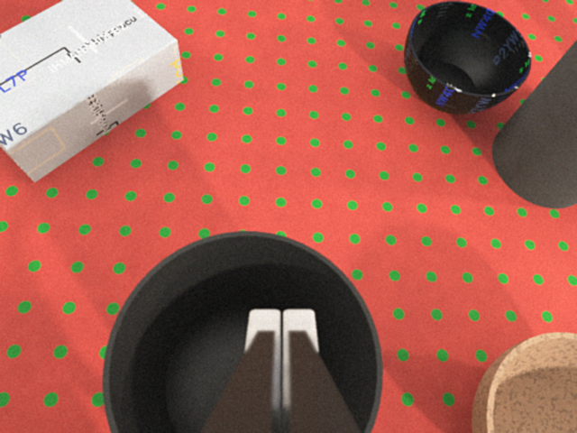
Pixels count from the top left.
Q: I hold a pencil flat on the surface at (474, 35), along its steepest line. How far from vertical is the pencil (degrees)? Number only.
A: 22
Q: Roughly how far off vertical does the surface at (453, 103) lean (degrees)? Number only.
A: 12
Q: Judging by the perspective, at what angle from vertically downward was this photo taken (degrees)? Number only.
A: 25
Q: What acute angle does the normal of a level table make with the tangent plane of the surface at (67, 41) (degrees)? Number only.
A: 90
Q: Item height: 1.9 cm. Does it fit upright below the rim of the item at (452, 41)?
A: yes
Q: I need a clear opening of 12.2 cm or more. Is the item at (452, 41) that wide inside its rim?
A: no
